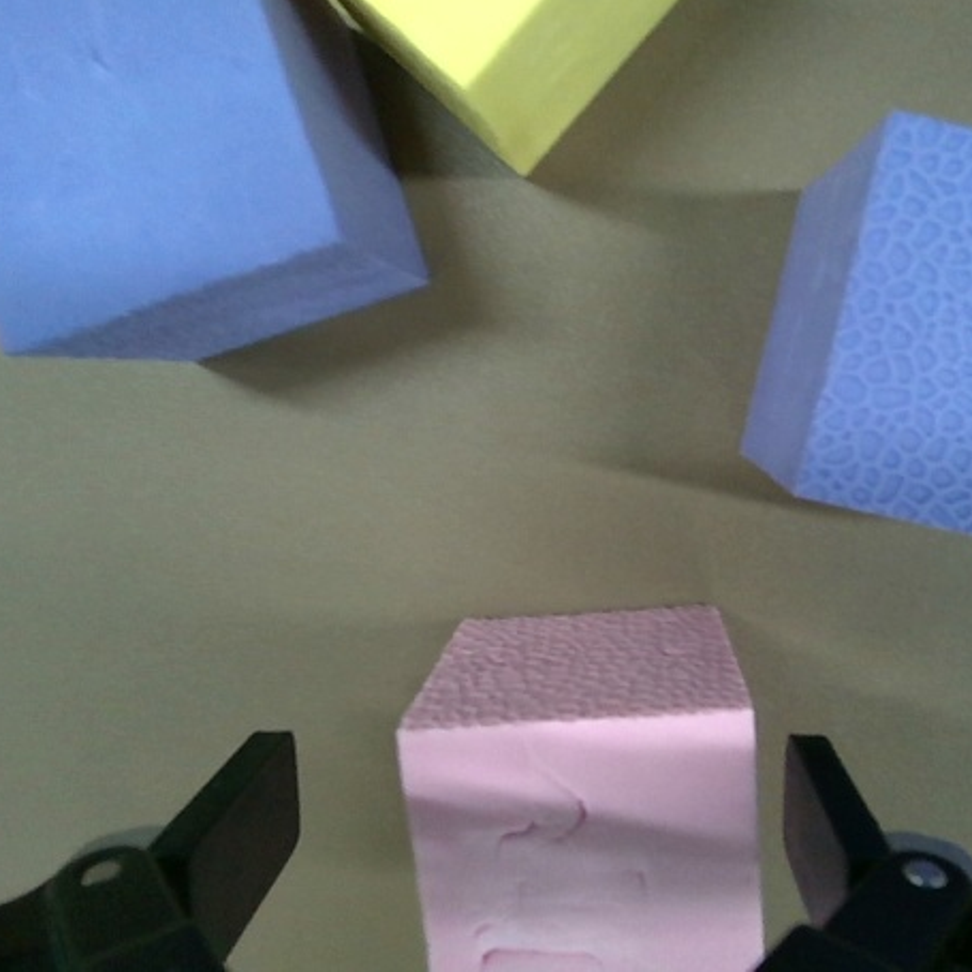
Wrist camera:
How far must I translate sideways so my jaws align with the red-pink block seen at column 577, row 748?

Right: 0.8 cm

Shift needed to aim at the yellow block seen at column 511, row 33, excluding any forward motion?

Left: 0.2 cm / up: 13.1 cm

At what distance from the camera does the yellow block seen at column 511, row 33 appear?

12.4 cm

